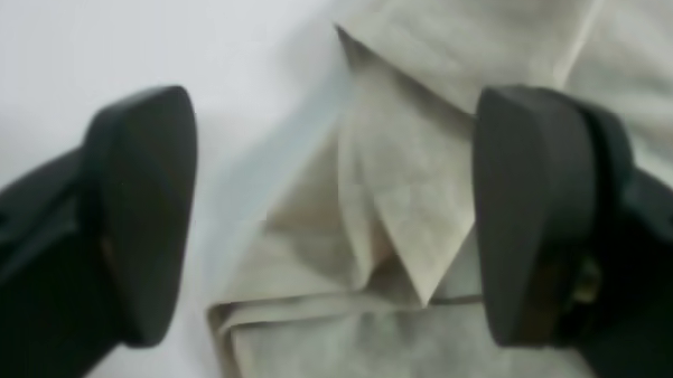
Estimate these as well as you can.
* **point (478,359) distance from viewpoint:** 182 millimeters
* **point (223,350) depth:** 201 millimeters
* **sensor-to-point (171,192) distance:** 107 millimeters
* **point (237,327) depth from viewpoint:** 198 millimeters
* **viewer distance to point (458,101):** 159 millimeters
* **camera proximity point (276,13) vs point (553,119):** point (553,119)
